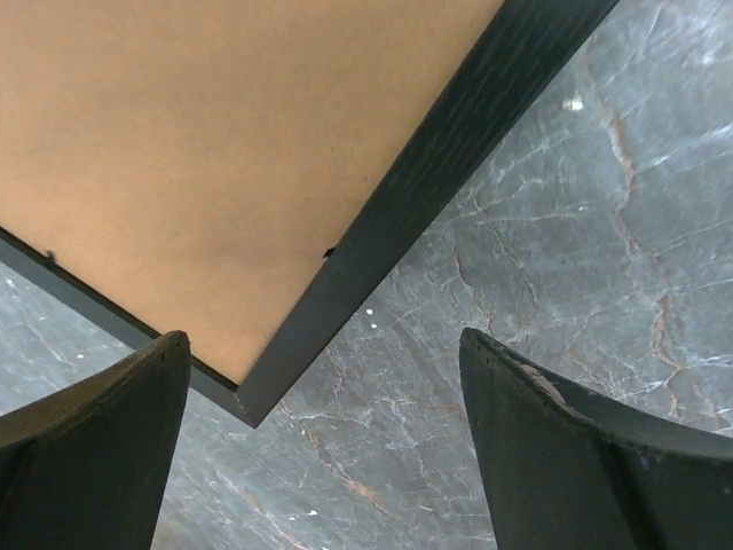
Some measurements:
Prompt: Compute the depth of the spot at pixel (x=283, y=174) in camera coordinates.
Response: Approx. 15.2 cm

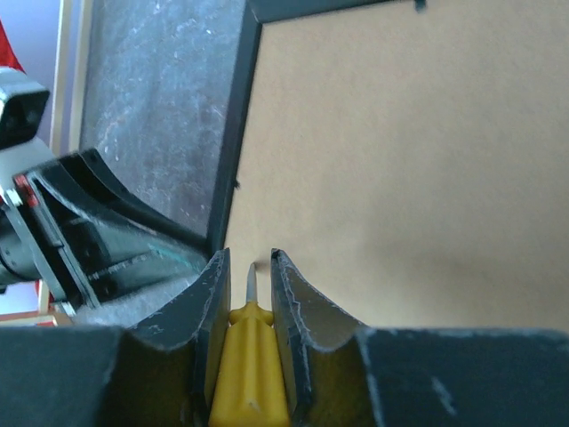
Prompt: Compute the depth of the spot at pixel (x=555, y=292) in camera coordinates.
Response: Approx. 12.4 cm

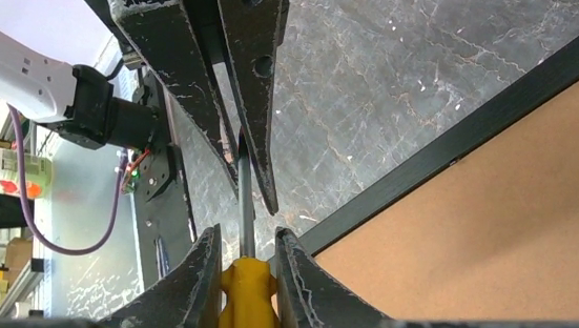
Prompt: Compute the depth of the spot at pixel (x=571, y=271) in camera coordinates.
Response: Approx. 22.1 cm

